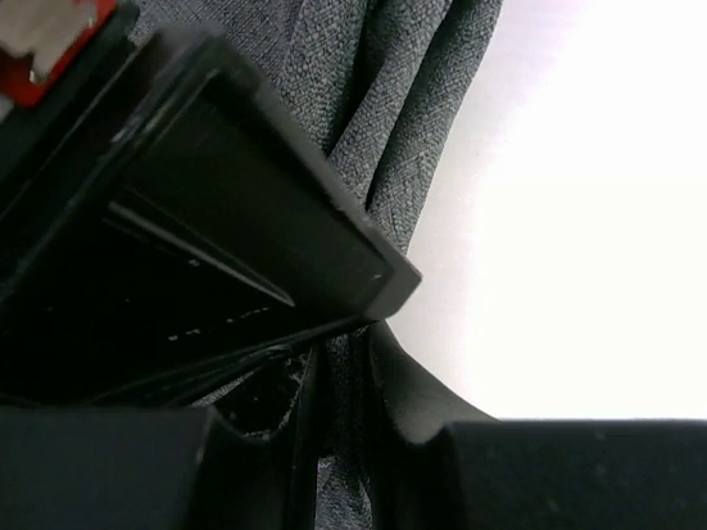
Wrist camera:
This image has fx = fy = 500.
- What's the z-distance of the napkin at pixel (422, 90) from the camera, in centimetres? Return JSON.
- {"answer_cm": 11.6}
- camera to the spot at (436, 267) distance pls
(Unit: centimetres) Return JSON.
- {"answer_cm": 14.9}
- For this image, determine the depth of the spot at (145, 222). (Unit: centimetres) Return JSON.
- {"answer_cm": 6.1}
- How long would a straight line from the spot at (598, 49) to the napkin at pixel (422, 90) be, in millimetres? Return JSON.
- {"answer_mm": 55}
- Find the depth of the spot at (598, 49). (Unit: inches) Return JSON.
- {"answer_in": 5.2}
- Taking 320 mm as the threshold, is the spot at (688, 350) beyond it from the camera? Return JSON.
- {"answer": false}
